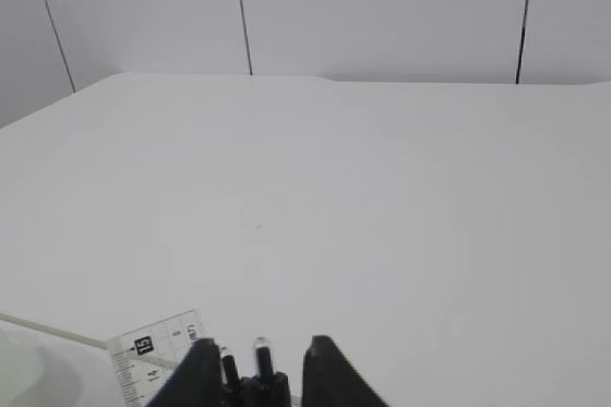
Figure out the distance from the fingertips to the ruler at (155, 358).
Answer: 62mm.
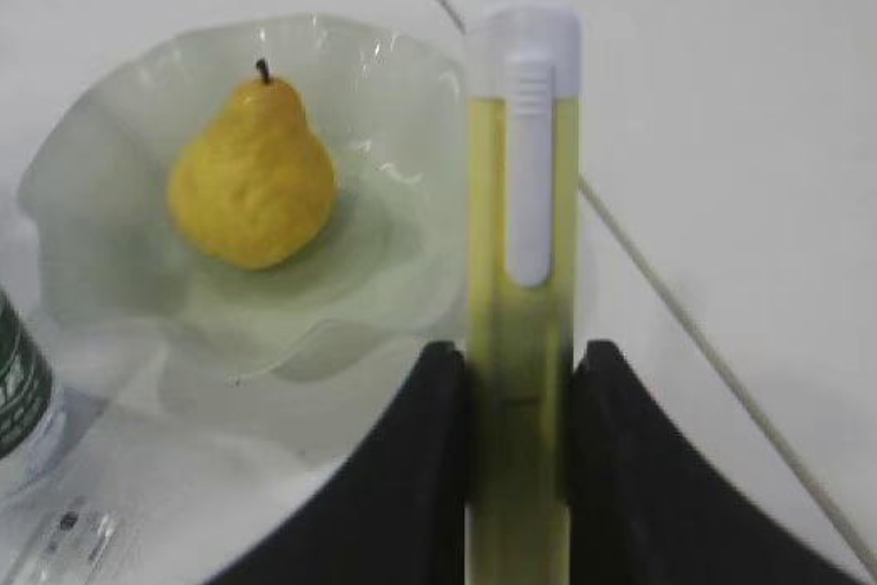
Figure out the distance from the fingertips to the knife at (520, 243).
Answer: 26mm.
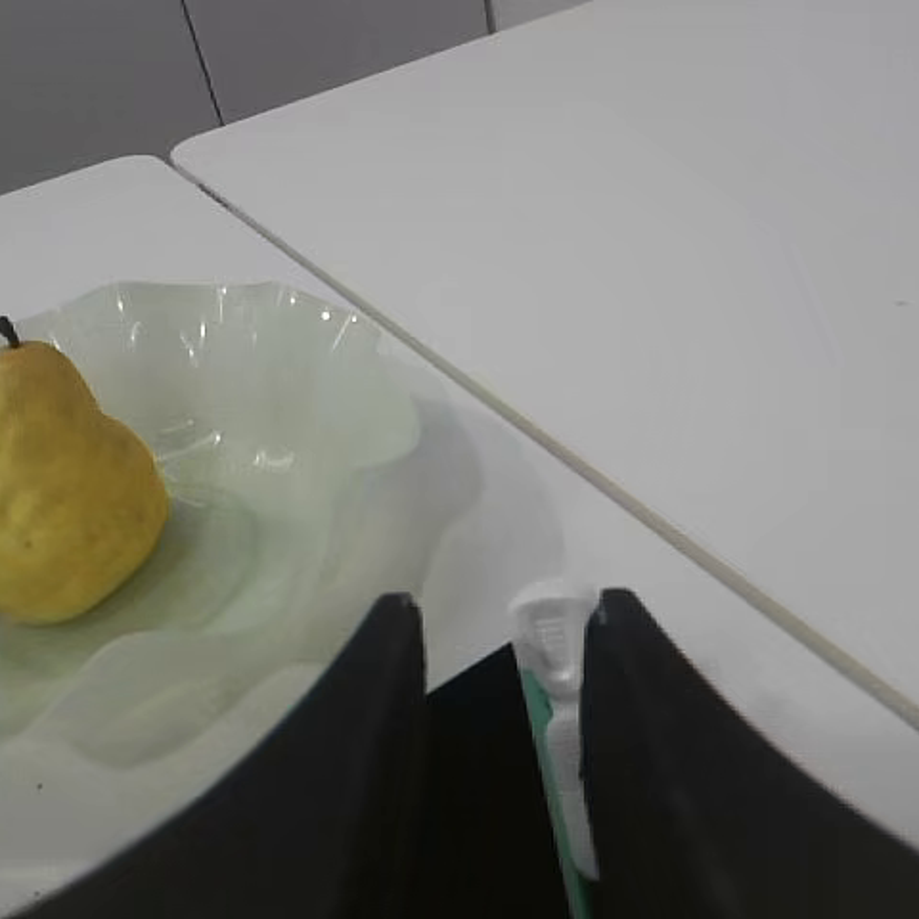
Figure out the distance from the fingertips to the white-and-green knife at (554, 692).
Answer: 39mm.
